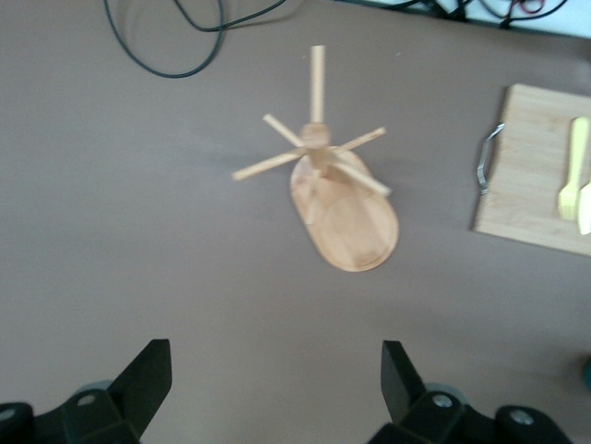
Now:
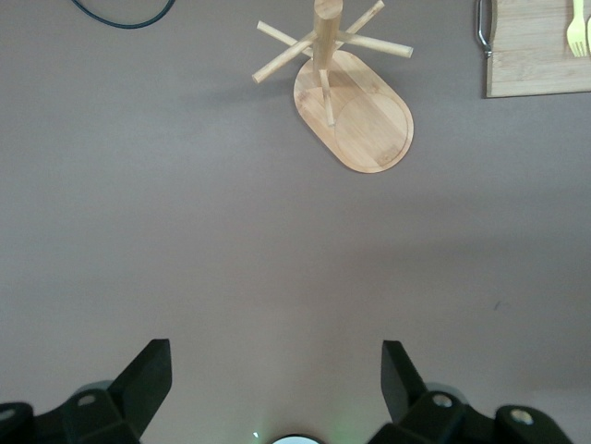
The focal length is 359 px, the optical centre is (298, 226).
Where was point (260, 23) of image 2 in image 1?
[268, 116]
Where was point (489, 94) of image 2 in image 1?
[476, 229]
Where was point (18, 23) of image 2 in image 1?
[66, 46]
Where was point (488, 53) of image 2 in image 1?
[483, 191]
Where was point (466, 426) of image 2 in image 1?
on the gripper
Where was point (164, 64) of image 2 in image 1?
[182, 115]
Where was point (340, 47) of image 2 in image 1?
[347, 146]
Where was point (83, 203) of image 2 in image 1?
[66, 218]
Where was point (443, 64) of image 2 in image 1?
[439, 188]
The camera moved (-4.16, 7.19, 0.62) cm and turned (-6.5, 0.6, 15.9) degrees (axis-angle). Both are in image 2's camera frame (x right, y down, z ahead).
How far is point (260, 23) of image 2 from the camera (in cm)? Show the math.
In image 1: (268, 116)
Lens distortion: small
Without the rotation = (268, 116) rotated by (6.5, -0.6, -15.9) degrees = (227, 84)
Disparity in y = 84 − 23 = 61 px
Pixels from centre = 84 − 226 = -142 px
Depth = (focal length × move down − pixels from centre × move ahead) / disparity = (359 × 7.19 − (-142) × 0.62) / 61 = (2581.21 − (-88.04)) / 61 = 2669.25 / 61 = 43.8 cm
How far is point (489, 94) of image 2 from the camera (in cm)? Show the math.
In image 1: (476, 229)
Lens distortion: small
Without the rotation = (476, 229) rotated by (6.5, -0.6, -15.9) degrees = (462, 140)
Disparity in y = 140 − 94 = 46 px
Pixels from centre = 140 − 226 = -86 px
Depth = (focal length × move down − pixels from centre × move ahead) / disparity = (359 × 7.19 − (-86) × 0.62) / 46 = (2581.21 − (-53.32)) / 46 = 2634.53 / 46 = 57.3 cm
